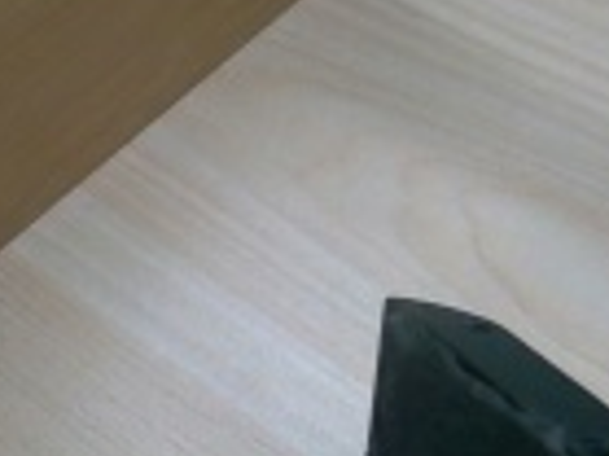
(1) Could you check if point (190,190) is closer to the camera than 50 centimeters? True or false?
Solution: true
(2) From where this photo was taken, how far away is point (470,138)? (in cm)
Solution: approx. 21.5 centimeters
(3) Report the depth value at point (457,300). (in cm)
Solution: approx. 18.8 centimeters
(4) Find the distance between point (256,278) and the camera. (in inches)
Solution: approx. 7.2 inches
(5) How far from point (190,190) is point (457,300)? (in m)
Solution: approx. 0.055 meters
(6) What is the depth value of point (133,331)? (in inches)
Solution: approx. 6.8 inches
